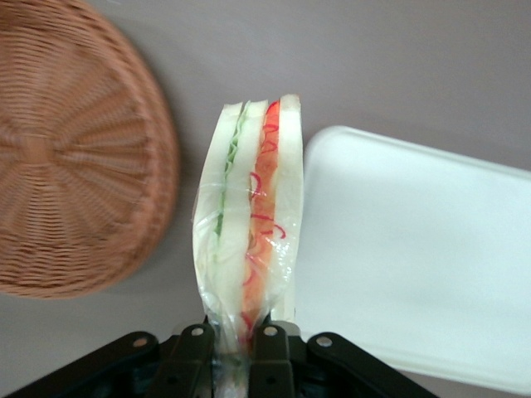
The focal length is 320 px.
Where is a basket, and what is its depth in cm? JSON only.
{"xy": [75, 157], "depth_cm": 32.1}
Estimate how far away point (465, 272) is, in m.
0.37
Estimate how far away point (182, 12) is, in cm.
29.8
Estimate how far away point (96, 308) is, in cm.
39.2
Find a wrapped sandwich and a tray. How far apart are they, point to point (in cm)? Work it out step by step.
Wrapped sandwich: pixel (246, 227), depth ≈ 13.9 cm
Tray: pixel (414, 258), depth ≈ 36.7 cm
Offset in the image plane ≈ 18.4 cm
Depth offset = 36.7 - 13.9 = 22.8 cm
Straight-line distance = √(offset in the image plane² + depth offset²) = √(18.4² + 22.8²) = 29.3 cm
